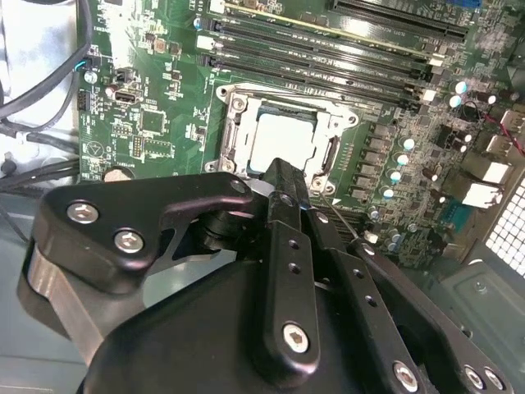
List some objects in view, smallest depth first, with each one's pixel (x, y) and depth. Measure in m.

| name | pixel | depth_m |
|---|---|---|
| black cable | [38, 92] | 0.171 |
| black cable | [74, 84] | 0.229 |
| green motherboard | [377, 102] | 0.232 |
| black cable | [59, 144] | 0.251 |

